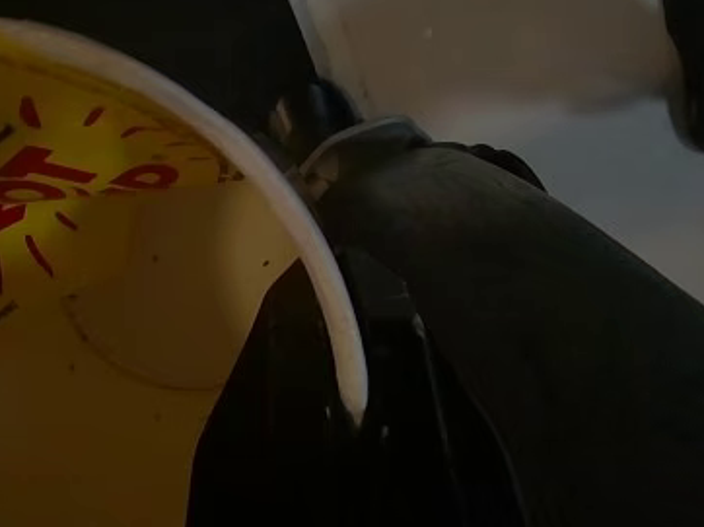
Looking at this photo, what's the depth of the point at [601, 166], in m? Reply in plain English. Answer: Looks like 0.628 m.
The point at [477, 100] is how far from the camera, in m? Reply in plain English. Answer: About 0.602 m.
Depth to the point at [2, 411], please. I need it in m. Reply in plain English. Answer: Depth: 0.124 m.
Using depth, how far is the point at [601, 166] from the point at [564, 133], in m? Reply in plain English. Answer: Around 0.040 m.
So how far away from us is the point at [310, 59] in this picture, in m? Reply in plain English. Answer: The camera is 0.579 m from the point at [310, 59].
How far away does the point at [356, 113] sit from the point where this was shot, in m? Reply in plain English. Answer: Looks like 0.591 m.
